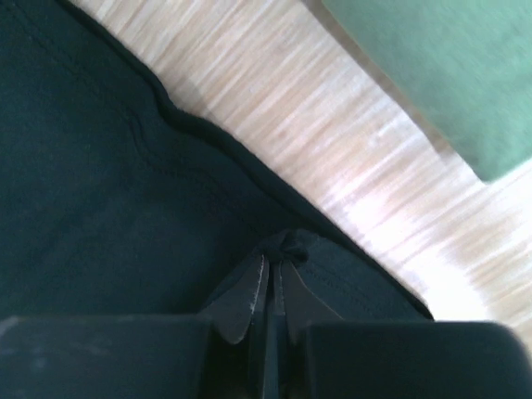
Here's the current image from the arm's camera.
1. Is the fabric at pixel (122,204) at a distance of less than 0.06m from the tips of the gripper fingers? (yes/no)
No.
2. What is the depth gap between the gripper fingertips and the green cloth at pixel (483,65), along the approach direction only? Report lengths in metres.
0.028m.
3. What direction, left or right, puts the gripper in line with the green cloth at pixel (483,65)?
Right.
